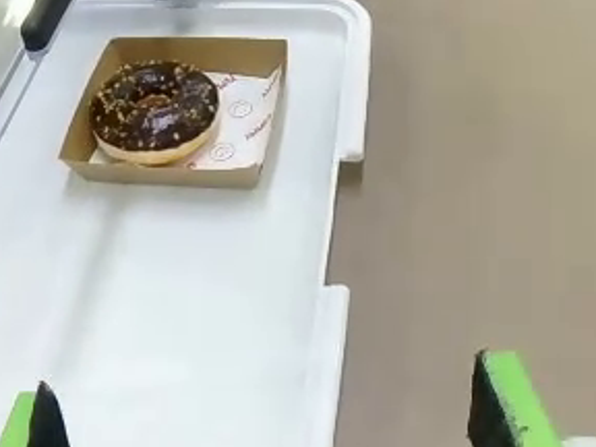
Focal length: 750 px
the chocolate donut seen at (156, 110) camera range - 20 in
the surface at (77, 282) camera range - 18 in
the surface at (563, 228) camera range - 19 in
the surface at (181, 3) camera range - 24 in
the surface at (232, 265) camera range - 18 in
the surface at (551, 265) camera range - 18 in
